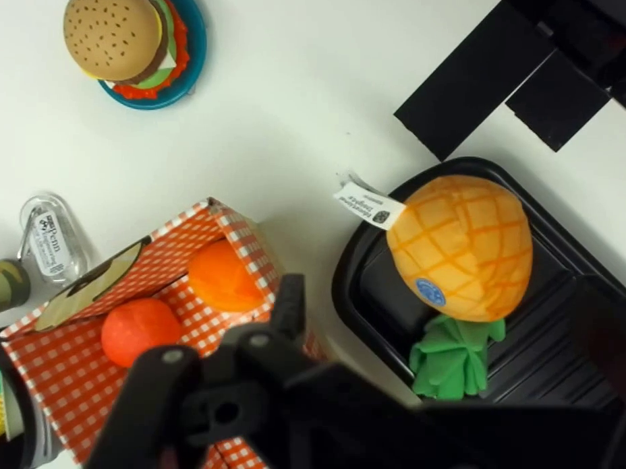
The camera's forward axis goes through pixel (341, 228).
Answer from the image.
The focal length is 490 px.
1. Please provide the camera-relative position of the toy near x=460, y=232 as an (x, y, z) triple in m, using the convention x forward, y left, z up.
[0.269, -0.065, -0.002]
